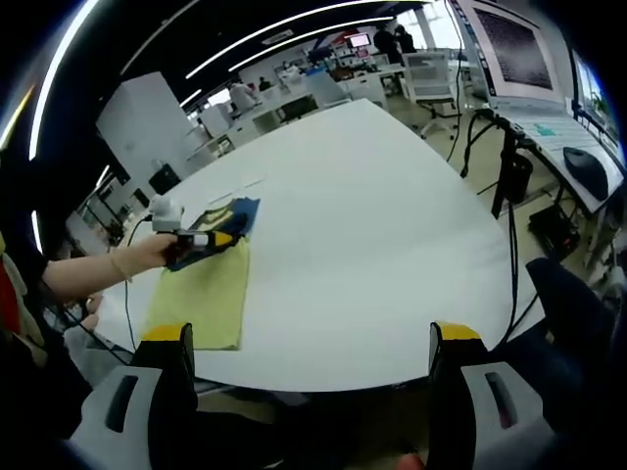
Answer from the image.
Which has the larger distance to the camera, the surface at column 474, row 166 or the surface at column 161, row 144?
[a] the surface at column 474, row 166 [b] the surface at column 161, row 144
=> b
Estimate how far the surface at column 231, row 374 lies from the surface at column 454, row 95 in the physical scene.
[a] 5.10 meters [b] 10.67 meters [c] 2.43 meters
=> c
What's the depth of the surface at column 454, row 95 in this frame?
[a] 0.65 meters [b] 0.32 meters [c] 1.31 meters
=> c
